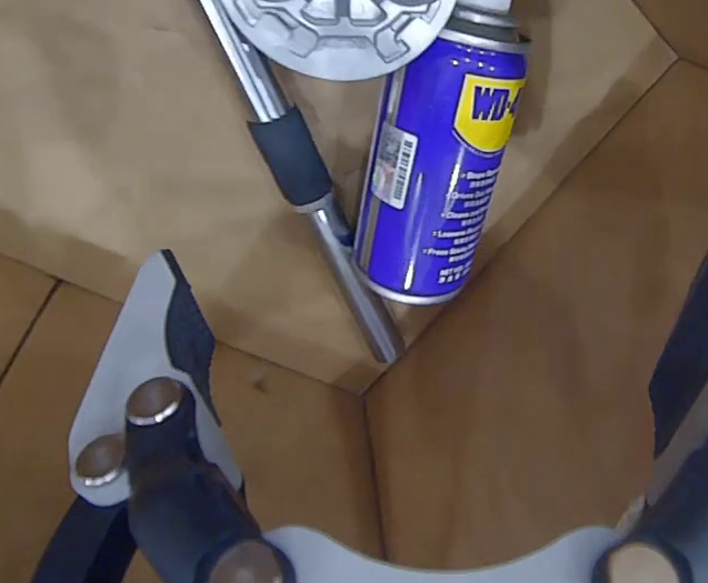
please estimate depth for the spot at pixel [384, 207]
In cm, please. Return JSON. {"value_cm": 17.9}
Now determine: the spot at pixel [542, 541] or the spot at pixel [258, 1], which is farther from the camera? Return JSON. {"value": "spot at pixel [542, 541]"}
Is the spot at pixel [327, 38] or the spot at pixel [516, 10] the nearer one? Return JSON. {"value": "spot at pixel [327, 38]"}
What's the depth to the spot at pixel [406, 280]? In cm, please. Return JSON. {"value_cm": 19.0}
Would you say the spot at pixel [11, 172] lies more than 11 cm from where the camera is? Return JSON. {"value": true}
